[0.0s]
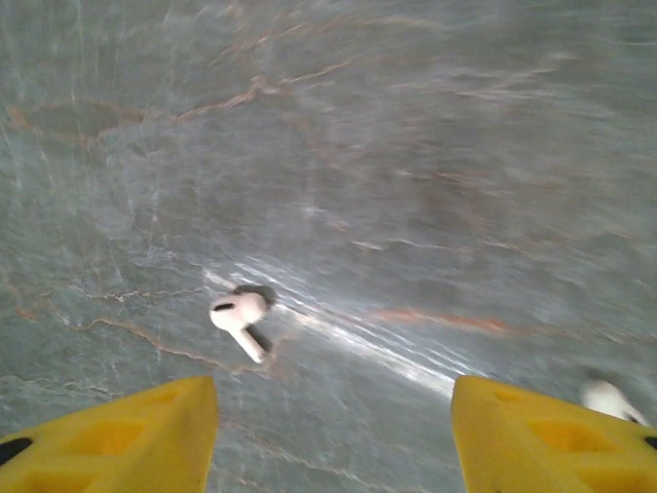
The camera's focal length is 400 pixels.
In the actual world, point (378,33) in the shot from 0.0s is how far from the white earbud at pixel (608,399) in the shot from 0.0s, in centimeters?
15.5 centimeters
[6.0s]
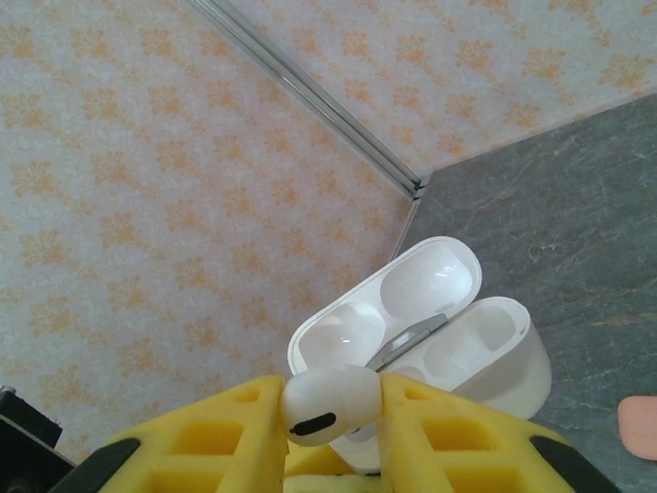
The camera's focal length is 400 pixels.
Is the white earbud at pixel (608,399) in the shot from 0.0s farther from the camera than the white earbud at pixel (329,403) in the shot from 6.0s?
yep
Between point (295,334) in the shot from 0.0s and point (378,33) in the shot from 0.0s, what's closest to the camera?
point (378,33) in the shot from 0.0s
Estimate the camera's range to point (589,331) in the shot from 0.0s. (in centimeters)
14.6 centimeters
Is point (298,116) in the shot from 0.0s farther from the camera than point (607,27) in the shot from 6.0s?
nope
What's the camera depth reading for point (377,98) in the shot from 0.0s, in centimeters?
14.7 centimeters
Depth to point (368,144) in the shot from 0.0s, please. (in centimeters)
15.1 centimeters
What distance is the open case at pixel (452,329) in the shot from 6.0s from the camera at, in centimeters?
11.1 centimeters
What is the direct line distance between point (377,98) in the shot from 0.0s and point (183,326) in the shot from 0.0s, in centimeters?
13.5 centimeters
